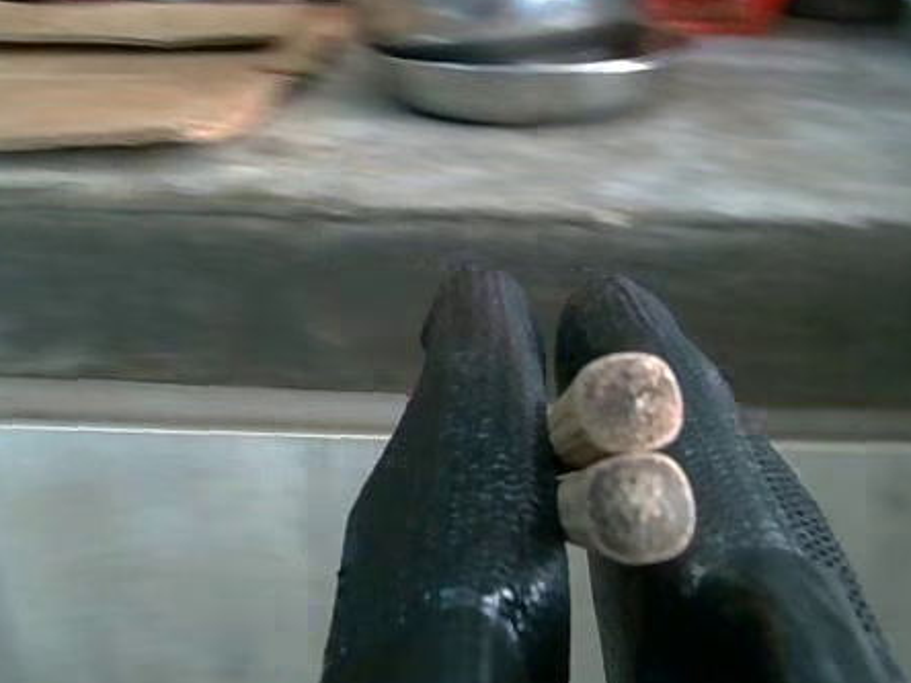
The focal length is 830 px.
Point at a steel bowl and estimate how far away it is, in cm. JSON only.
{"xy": [433, 1], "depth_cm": 36.5}
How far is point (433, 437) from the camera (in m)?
0.067
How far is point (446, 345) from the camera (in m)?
0.080
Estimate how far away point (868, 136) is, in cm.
36.5
